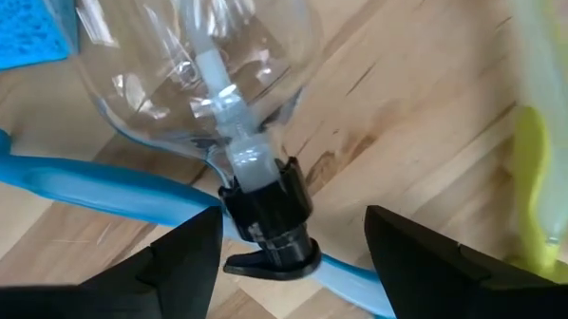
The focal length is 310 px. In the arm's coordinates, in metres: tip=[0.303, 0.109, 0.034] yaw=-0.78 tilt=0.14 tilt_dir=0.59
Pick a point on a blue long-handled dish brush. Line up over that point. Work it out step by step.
Blue long-handled dish brush: pixel (85, 178)
Where the gripper would land: (299, 216)
Offset right in the image ≈ -0.085 m
Offset up in the image ≈ 0.009 m
Image right, in the arm's axes = (cos(yaw), sin(yaw)) = (cos(-0.78), sin(-0.78)) = (0.711, -0.703)
Image up, in the arm's axes = (-sin(yaw), cos(yaw)) = (0.703, 0.711)
Move = offset right × image right + offset up × image up = -0.085 × (0.711, -0.703) + 0.009 × (0.703, 0.711) = (-0.054, 0.066) m
New position = tip + move = (0.303, 0.109) + (-0.054, 0.066) = (0.249, 0.175) m
Length of the move = √((-0.054)² + 0.066²) = 0.085 m
Lined up before the move (within 0.02 m)? 0.085 ≥ 0.02, so no
